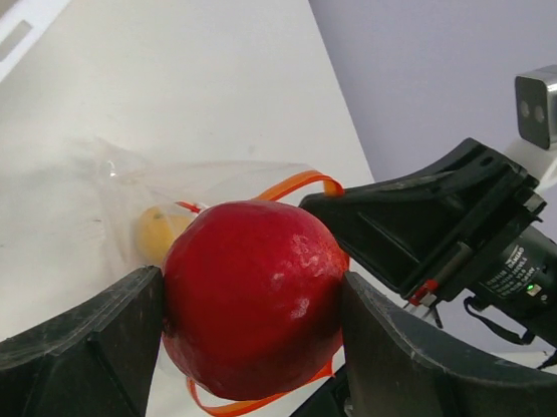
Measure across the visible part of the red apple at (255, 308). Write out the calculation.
Real size ≈ 6.6 cm
Opposite edges: (255, 200), (255, 399)
Apparent size = 399 − 200 = 199 px
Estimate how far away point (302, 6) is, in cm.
84.9
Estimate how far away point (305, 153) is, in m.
0.728
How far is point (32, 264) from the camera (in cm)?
38.0
